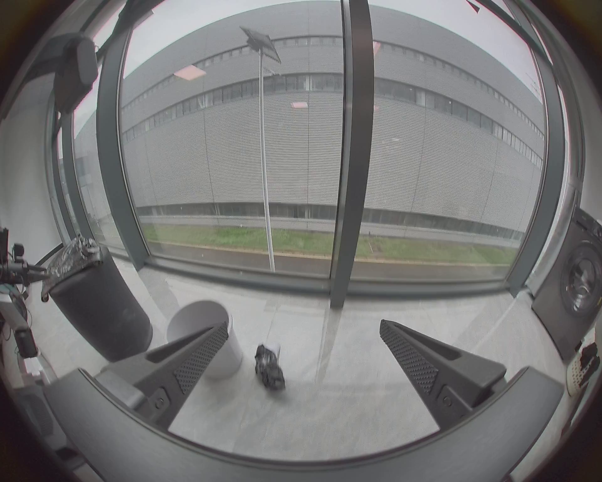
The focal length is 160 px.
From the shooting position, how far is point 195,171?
68.3cm

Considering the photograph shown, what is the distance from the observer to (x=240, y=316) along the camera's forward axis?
0.72 m

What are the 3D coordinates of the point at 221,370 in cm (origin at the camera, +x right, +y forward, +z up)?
(-26.8, 42.5, -42.8)

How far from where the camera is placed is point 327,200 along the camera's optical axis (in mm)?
695

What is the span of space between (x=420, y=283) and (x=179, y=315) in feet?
3.88

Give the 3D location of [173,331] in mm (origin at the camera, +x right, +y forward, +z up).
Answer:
(-424, 412, -295)

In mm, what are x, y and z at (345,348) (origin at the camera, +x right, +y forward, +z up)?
(179, 582, -431)

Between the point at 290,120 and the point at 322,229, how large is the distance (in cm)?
49.1

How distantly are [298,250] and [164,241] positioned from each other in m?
0.94

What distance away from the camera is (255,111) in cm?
54.6

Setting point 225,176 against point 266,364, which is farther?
point 225,176

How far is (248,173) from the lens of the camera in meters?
0.67

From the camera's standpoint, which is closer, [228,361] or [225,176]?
[228,361]

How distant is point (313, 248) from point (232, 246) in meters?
0.45

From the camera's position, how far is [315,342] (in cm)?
61.3

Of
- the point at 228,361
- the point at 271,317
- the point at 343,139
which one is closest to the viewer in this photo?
the point at 228,361

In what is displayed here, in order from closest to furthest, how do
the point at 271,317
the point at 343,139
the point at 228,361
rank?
the point at 228,361 < the point at 343,139 < the point at 271,317

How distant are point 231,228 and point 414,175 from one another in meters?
0.91

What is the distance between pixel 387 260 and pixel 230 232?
0.85m

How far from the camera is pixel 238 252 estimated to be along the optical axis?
0.88 meters

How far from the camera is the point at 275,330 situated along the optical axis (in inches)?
25.98

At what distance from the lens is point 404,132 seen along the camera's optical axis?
50.4 centimetres

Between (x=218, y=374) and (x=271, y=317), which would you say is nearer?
(x=218, y=374)
